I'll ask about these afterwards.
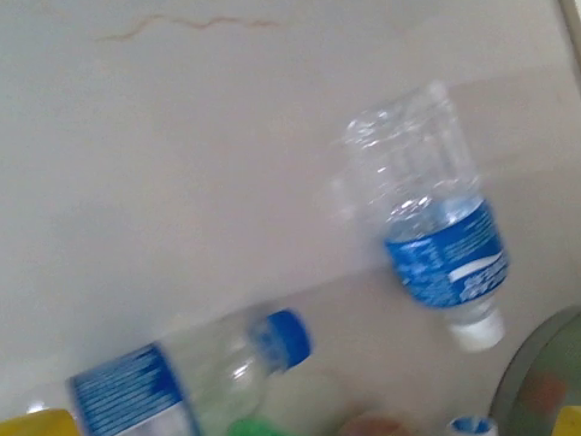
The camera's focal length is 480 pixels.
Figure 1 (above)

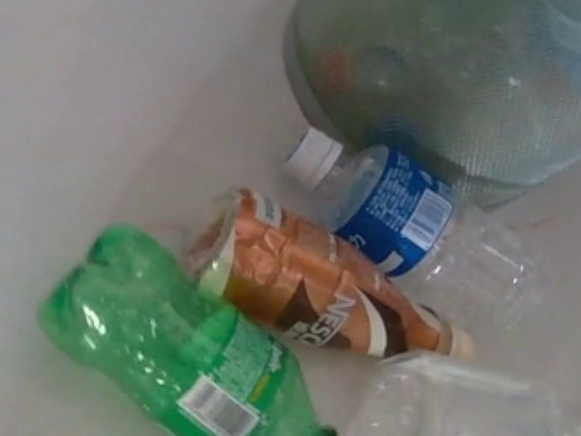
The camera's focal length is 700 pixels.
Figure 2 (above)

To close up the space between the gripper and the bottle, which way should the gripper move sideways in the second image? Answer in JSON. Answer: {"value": "left"}
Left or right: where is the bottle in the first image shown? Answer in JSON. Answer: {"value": "right"}
